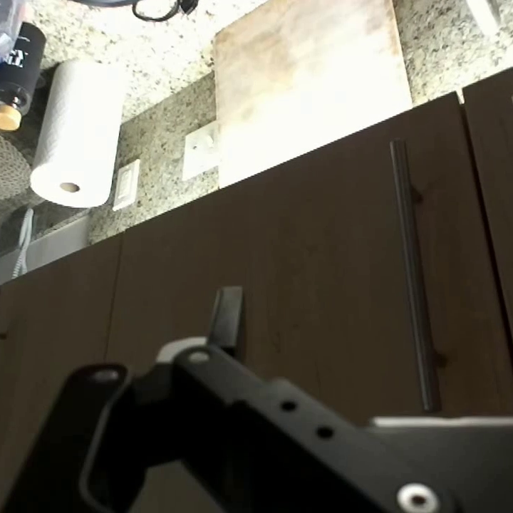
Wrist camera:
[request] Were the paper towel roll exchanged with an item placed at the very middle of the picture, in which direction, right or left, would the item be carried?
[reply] Left.
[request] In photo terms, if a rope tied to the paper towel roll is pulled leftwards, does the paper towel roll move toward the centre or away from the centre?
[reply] Away from the centre.
